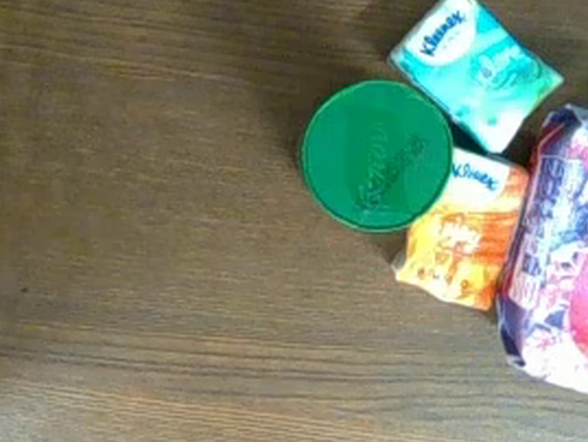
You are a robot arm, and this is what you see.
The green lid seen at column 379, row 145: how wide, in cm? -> 6.4 centimetres
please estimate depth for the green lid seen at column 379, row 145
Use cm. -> 31.0 centimetres
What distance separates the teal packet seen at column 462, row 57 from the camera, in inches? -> 14.2 inches
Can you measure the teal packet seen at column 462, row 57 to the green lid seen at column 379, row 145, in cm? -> 8.3 centimetres
